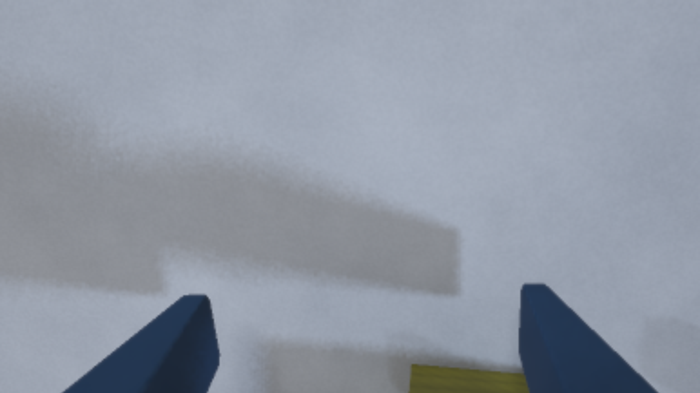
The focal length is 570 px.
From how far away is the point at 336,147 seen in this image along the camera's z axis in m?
0.121

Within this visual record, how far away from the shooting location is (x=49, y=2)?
0.388 ft

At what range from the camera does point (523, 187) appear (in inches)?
4.66

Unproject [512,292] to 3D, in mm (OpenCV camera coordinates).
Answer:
(38, 22, 129)

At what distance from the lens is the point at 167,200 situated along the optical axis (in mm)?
132

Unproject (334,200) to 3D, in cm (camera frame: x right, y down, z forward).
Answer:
(-0.3, 0.1, 12.6)

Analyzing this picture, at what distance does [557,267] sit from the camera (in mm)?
125

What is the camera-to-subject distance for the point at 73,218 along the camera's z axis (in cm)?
13.7

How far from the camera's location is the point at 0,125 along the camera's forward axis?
0.130 m

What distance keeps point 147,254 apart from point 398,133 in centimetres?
6.5

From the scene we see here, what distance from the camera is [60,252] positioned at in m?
0.141

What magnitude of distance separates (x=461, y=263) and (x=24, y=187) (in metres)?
0.098

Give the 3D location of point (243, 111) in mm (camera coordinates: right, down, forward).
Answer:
(-21, -18, 121)

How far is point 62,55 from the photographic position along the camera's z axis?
0.400 feet
